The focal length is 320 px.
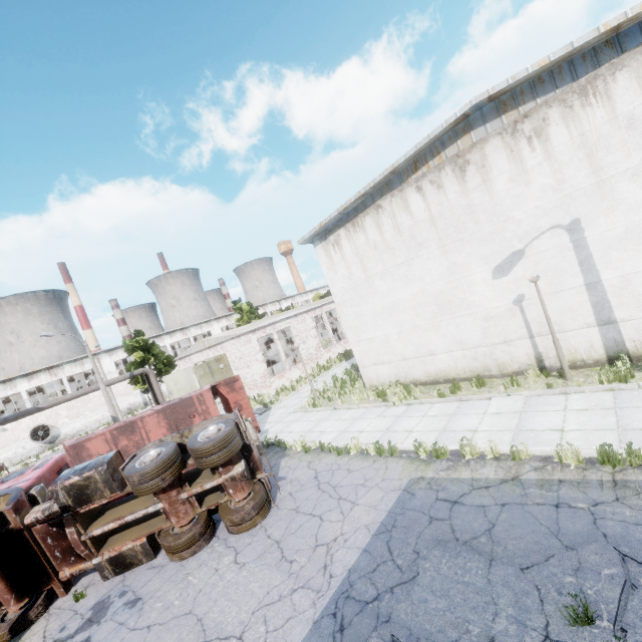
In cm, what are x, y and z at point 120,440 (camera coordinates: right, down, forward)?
(-803, 481, 1288)

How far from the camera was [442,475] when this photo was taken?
24.8 ft

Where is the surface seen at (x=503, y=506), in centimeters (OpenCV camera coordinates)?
(344, 350, 606)

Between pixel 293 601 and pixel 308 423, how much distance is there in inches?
347

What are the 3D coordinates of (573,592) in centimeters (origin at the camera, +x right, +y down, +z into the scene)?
(333, 358, 423)

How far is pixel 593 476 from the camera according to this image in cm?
596

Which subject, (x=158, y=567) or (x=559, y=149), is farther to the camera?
(x=559, y=149)

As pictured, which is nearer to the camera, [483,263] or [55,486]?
[55,486]

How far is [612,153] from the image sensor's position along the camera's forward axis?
8555mm

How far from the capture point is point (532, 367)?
1088 cm

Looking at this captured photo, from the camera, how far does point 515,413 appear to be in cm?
906

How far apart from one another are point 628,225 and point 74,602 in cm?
1738

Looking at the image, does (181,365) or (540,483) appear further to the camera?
(181,365)

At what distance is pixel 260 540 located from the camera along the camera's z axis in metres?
7.70

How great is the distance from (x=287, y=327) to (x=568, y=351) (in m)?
21.2

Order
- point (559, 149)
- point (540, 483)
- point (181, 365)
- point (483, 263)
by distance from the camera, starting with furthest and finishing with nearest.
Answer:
point (181, 365), point (483, 263), point (559, 149), point (540, 483)

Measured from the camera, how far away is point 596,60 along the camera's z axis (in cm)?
830

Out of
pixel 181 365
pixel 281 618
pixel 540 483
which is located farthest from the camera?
pixel 181 365

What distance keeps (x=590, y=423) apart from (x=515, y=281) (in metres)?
4.95

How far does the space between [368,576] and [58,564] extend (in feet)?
26.9

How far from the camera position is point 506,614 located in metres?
4.29

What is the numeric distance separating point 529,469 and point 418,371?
719 centimetres

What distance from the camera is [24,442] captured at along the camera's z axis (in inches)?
1492
